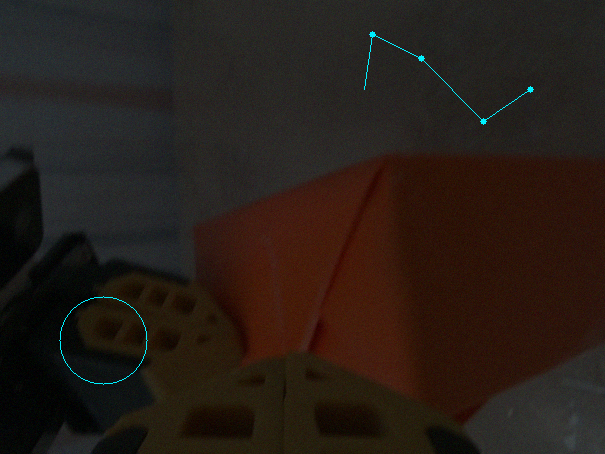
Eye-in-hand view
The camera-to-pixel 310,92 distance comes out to 39.2 centimetres.
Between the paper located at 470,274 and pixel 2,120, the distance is 68.2 centimetres.
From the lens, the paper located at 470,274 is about 12.8 centimetres away.
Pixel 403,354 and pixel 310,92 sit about 31.8 centimetres from each other.
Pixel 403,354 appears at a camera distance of 11.4 centimetres.
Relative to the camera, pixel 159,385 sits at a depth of 16.2 centimetres.
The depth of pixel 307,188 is 14.5 centimetres.
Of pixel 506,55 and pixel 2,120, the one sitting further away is pixel 2,120.
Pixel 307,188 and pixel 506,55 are 16.8 centimetres apart.
